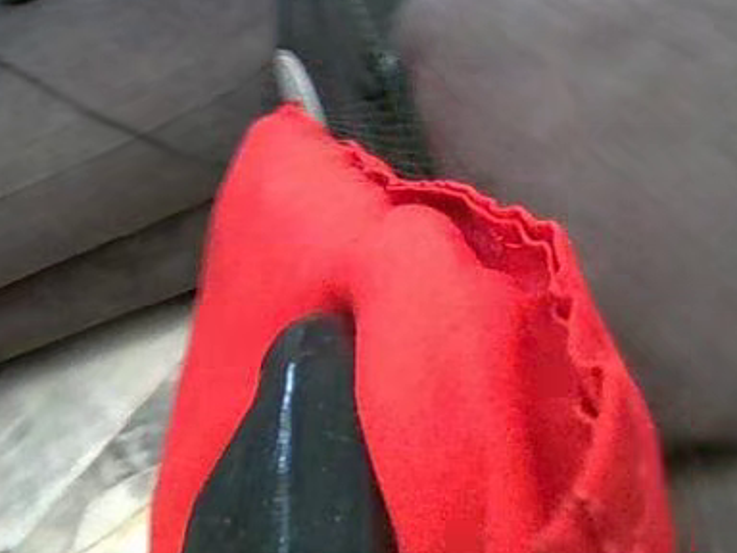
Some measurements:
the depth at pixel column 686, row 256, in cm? Somewhere near 27.1 centimetres.
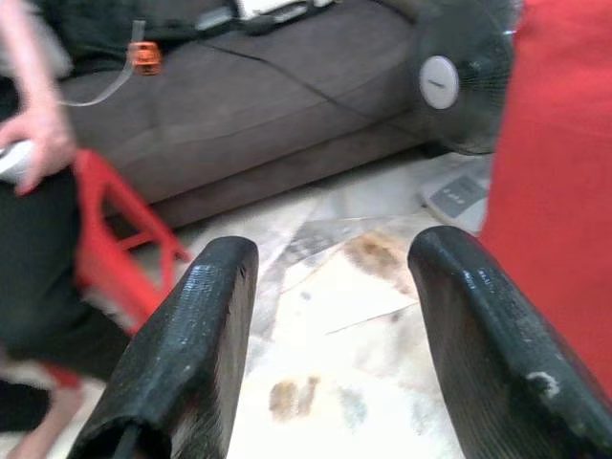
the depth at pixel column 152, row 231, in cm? Somewhere near 99.7 centimetres.
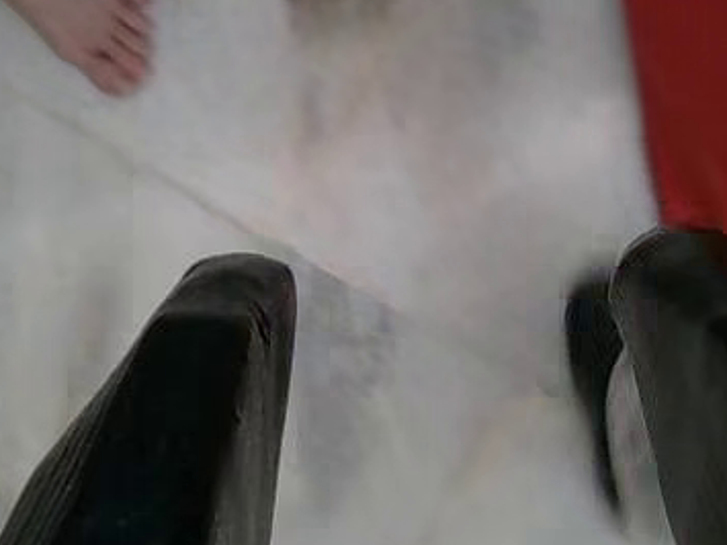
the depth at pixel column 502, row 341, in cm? Somewhere near 64.2 centimetres.
